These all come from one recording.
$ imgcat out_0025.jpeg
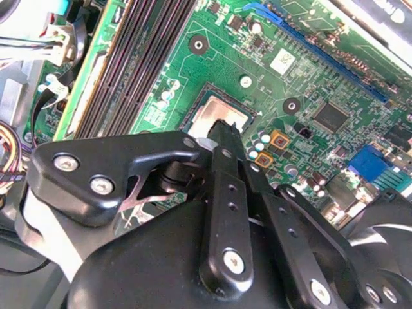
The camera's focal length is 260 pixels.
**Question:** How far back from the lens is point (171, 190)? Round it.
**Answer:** 4 inches.

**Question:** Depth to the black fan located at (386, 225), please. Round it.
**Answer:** 6 inches.

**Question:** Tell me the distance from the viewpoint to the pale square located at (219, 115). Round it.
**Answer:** 7 inches.

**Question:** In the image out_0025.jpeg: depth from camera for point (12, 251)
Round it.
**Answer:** 9 inches.

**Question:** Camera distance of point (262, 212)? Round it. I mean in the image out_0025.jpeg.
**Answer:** 4 inches.

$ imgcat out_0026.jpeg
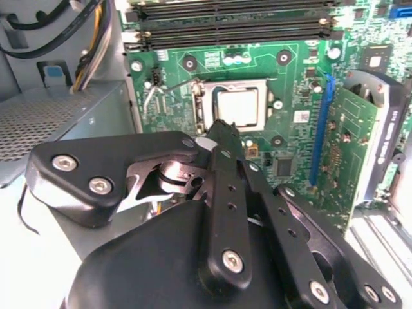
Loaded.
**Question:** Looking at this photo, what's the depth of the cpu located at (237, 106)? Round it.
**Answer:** 9 inches.

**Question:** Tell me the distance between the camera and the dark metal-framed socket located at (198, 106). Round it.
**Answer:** 9 inches.

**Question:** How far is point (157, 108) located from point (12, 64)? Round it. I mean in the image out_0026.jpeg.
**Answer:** 5 inches.

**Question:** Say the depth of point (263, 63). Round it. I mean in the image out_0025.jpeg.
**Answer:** 7 inches.

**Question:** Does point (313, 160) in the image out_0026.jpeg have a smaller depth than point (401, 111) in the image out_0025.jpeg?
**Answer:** No.

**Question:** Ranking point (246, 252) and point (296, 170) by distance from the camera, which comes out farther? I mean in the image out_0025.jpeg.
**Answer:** Point (296, 170).

